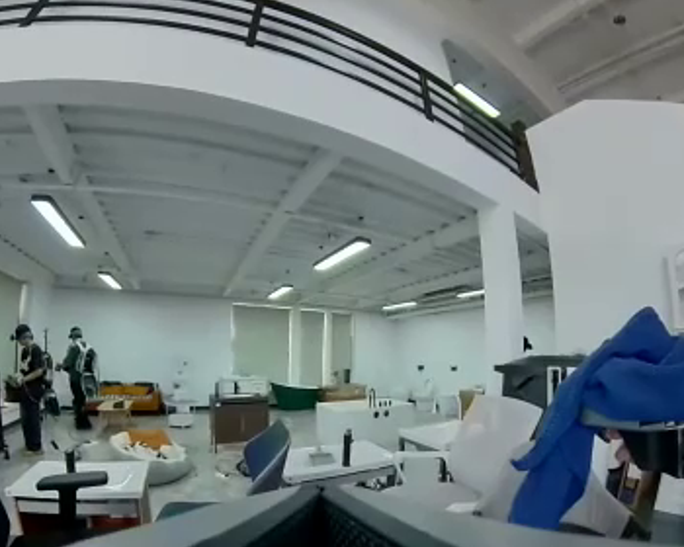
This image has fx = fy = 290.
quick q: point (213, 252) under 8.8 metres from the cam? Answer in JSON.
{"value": true}

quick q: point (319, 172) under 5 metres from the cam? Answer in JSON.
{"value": true}

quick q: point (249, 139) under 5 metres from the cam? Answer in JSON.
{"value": true}

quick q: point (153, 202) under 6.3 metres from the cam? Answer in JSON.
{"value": true}

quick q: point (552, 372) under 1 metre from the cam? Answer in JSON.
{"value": false}

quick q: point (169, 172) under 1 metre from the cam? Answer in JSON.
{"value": false}

